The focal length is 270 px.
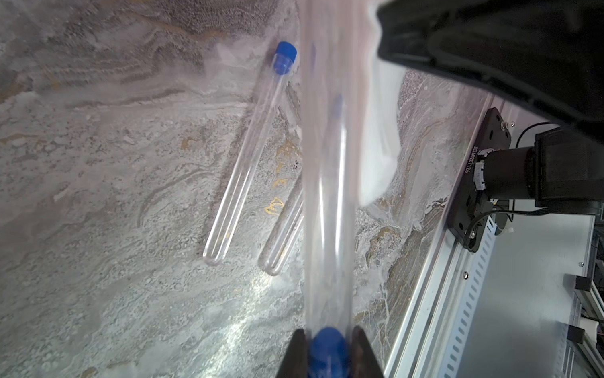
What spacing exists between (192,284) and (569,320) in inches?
30.64

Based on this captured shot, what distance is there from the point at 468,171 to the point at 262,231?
29.1 cm

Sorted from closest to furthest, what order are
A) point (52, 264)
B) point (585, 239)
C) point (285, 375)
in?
point (285, 375) < point (52, 264) < point (585, 239)

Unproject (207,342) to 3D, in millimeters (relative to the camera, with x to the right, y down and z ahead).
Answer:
(-62, 97, 191)

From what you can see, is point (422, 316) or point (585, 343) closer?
point (422, 316)

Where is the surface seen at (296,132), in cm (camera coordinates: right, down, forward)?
(-0.3, -4.4, 22.5)

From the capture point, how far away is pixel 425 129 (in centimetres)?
30.9

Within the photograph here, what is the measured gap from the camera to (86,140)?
163 millimetres

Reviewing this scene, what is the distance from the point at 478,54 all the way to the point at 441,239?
297mm

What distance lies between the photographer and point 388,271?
0.275 m

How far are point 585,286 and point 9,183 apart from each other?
0.907m

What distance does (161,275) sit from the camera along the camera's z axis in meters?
0.179

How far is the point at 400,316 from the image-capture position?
28.2cm

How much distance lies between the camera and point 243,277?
203 millimetres

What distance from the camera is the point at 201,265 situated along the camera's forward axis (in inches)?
7.50

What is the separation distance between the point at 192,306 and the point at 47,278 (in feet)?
0.244

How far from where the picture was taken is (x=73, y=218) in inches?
6.31

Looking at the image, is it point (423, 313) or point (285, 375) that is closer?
point (285, 375)

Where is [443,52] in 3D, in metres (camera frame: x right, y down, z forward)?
(0.036, -0.032, 0.065)

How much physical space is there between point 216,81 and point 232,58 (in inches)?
0.84

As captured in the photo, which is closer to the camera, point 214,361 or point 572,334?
point 214,361

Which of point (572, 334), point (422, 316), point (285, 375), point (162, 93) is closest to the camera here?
point (285, 375)

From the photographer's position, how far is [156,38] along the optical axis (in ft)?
0.590
